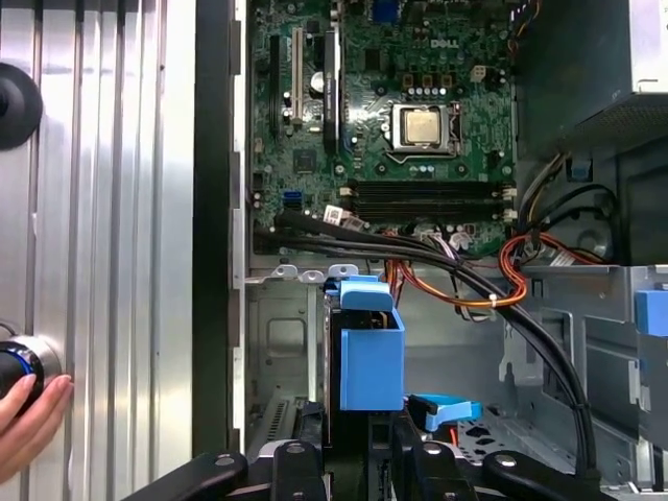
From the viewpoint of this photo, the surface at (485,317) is 36 cm away.
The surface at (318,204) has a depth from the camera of 38 cm.
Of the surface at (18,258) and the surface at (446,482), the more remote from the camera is the surface at (18,258).
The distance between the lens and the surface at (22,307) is 39 cm.
